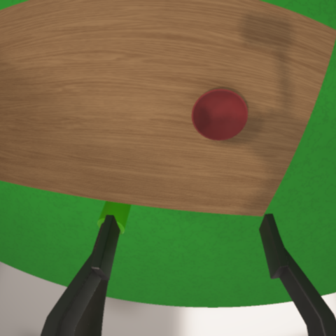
> For the next grasp on the bowl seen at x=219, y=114, shift left or shift right?
right
> Give me the depth of the bowl. In meters, please. Digits only.
0.399
